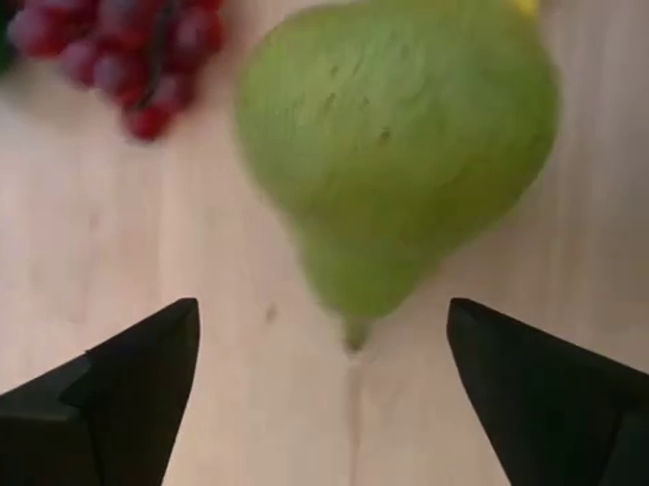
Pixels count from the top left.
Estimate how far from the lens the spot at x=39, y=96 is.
roughly 8.3 inches
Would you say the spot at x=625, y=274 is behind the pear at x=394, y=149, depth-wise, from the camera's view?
yes
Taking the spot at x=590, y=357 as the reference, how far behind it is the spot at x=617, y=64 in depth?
roughly 2.3 inches
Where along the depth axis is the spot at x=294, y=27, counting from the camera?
roughly 3.9 inches
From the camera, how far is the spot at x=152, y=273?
roughly 7.5 inches
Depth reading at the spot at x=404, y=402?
roughly 6.2 inches
